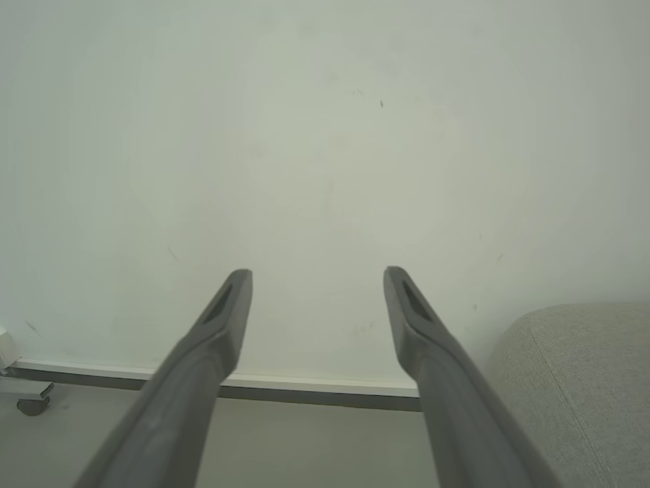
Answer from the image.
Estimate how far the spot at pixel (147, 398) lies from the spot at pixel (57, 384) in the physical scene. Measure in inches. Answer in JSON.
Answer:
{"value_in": 40.4}
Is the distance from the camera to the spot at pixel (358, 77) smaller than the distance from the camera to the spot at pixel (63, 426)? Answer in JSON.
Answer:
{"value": true}
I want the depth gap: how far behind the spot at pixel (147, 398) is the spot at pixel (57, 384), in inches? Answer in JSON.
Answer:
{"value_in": 29.0}
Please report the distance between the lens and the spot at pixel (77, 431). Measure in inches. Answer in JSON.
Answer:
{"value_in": 26.5}
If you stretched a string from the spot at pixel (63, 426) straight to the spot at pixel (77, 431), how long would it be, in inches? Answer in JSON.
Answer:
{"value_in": 1.8}
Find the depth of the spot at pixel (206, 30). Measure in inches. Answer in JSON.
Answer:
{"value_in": 18.5}
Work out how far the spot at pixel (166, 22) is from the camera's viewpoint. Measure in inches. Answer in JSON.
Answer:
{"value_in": 18.8}
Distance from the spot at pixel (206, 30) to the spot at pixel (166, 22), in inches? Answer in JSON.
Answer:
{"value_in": 2.4}
